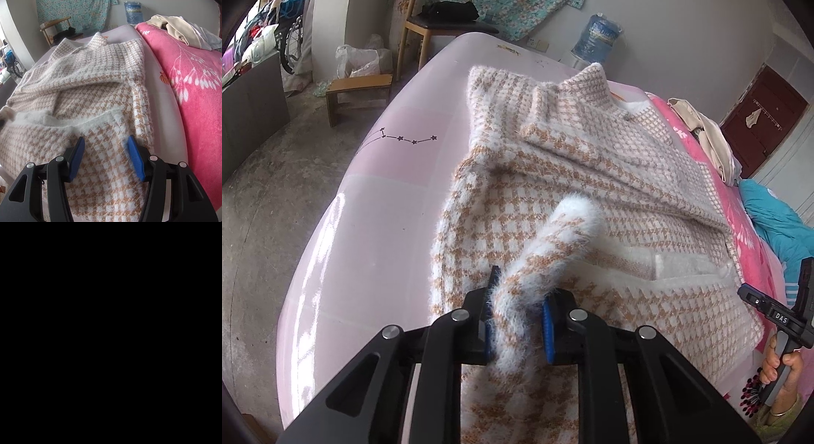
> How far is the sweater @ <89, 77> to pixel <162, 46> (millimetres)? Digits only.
247
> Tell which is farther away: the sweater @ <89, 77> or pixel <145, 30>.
pixel <145, 30>
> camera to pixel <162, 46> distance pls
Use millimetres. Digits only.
246
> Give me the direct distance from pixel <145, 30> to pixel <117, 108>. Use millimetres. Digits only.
433
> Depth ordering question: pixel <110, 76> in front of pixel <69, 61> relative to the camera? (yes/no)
yes
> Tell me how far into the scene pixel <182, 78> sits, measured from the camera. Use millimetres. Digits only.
168
